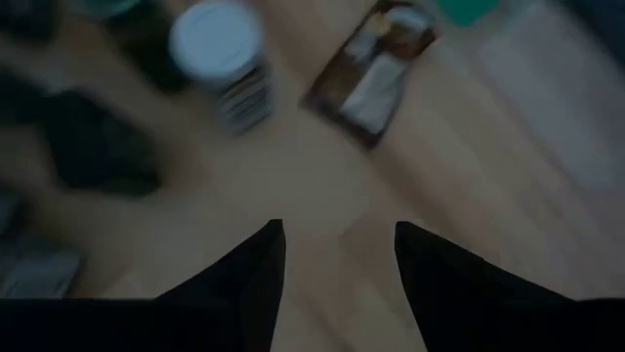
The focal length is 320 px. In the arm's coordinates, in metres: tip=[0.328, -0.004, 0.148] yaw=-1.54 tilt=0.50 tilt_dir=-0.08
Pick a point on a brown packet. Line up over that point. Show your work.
Brown packet: at (354, 93)
Going straight down, the gripper lands at: (314, 225)
Offset right in the image: about 0.036 m
Offset up in the image: about 0.117 m
Image right, in the arm's axes = (cos(yaw), sin(yaw)) = (cos(-1.54), sin(-1.54)) = (0.031, -1.000)
Image up, in the arm's axes = (-sin(yaw), cos(yaw)) = (1.000, 0.031)
Move = offset right * image right + offset up * image up = 0.036 * (0.031, -1.000) + 0.117 * (1.000, 0.031) = (0.118, -0.032) m
Goal = tip + move = (0.328, -0.004) + (0.118, -0.032) = (0.446, -0.036) m
Length of the move = sqrt(0.118^2 + (-0.032)^2) = 0.122 m
Lined up before moving (within 0.02 m)? 0.122 >= 0.02, so no
